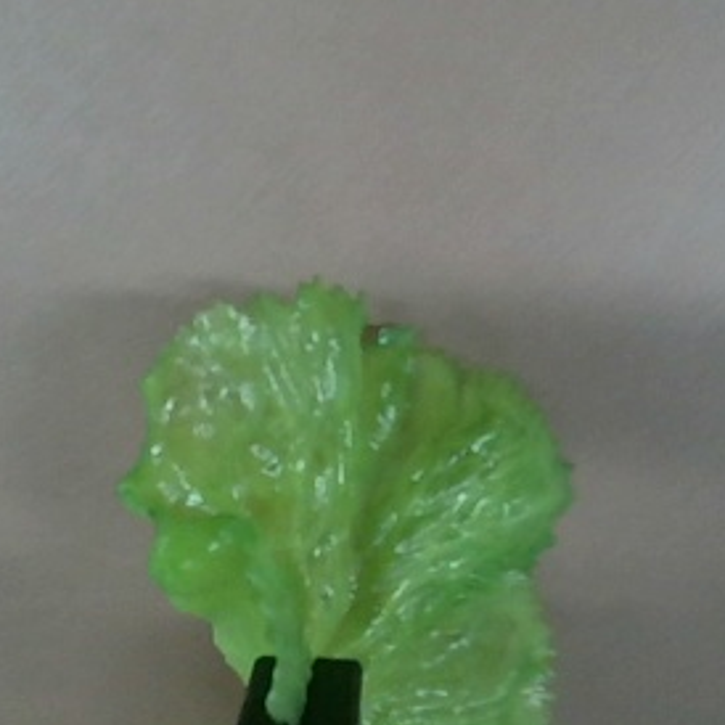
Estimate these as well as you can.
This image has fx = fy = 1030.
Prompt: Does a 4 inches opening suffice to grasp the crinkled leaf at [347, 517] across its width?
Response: yes

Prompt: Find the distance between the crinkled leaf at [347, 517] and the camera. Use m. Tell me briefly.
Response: Along the camera's viewing axis, the crinkled leaf at [347, 517] is 0.157 metres out.

